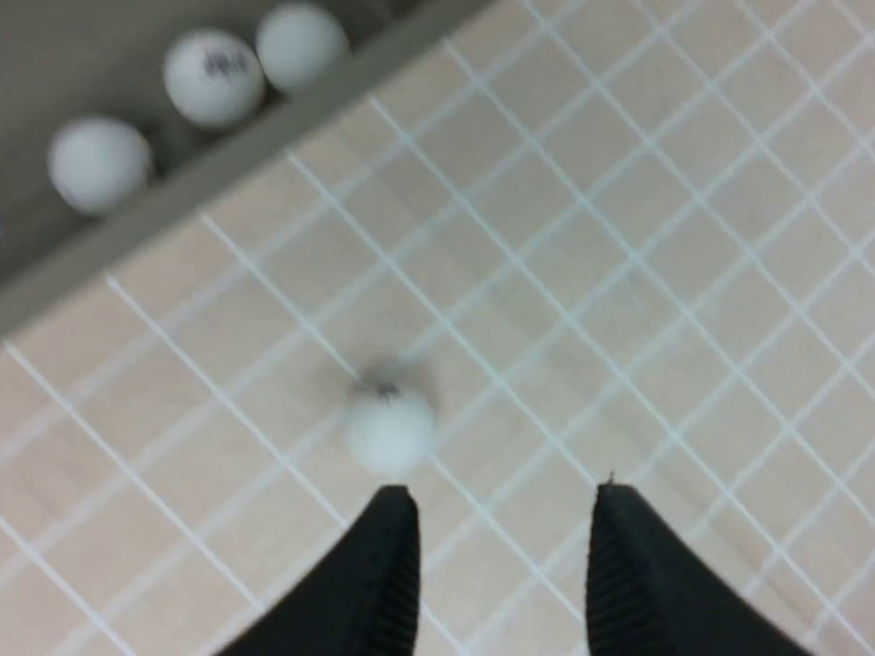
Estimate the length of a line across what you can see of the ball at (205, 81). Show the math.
Real size: about 3.9 cm
Endpoints: (170, 99), (255, 57)
Apparent size = sqrt((255 - 170)^2 + (99 - 57)^2) = 95 px
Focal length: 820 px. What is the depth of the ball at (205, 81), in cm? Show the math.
Depth = focal length * real size / apparent size = 820 * 3.9 / 95 = 33.7 cm
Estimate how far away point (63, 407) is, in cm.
34.1
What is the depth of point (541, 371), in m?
0.39
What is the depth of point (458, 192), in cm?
39.1
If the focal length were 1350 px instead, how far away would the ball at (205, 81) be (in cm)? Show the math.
Depth = focal length * real size / apparent size = 1350 * 3.9 / 95 = 55.4 cm
